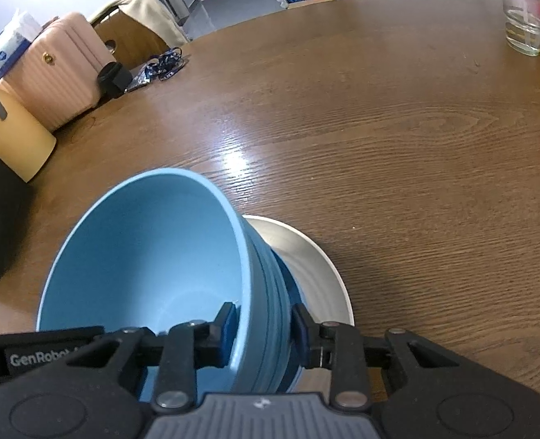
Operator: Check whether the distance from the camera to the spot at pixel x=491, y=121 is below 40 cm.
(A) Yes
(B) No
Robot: A
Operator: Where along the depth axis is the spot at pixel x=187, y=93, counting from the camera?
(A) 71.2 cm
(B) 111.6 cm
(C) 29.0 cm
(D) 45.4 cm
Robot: D
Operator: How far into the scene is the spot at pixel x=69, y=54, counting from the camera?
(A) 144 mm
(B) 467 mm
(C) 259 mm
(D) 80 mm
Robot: B
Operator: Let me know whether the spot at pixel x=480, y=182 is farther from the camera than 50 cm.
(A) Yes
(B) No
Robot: B
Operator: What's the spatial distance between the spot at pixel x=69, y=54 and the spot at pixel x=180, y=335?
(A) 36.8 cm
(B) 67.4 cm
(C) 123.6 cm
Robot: B
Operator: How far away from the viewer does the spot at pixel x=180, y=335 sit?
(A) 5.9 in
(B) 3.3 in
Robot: B
